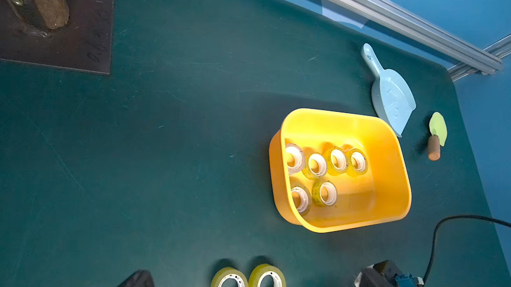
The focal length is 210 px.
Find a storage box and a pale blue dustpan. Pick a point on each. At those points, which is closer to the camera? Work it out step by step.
Storage box: at (391, 177), depth ≈ 37.3 cm
Pale blue dustpan: at (389, 96), depth ≈ 48.3 cm
Depths: 37.3 < 48.3
Closer: storage box
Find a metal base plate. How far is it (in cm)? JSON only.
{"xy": [88, 25], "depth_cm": 27.5}
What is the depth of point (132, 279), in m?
0.08
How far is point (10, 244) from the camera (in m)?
0.20
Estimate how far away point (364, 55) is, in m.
0.46
